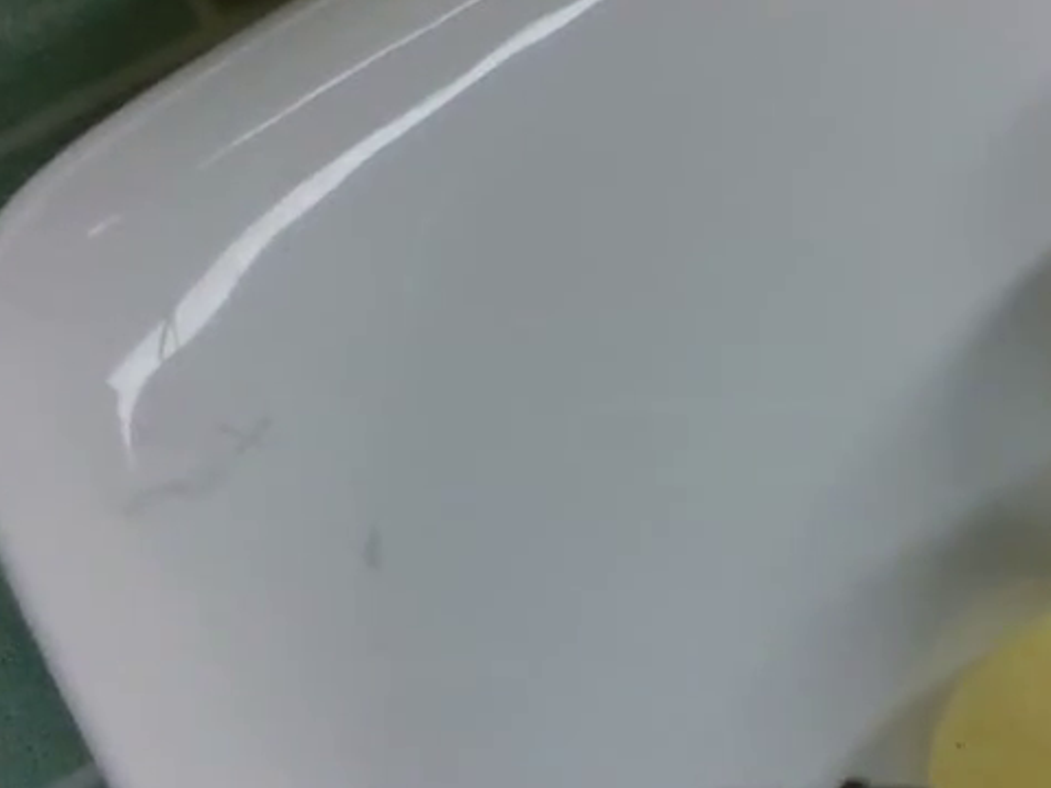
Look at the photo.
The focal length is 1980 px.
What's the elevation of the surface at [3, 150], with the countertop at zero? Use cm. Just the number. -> 0.0
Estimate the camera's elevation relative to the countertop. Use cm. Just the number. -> 28.3
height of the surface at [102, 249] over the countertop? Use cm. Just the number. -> 2.5
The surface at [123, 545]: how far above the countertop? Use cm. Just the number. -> 2.1
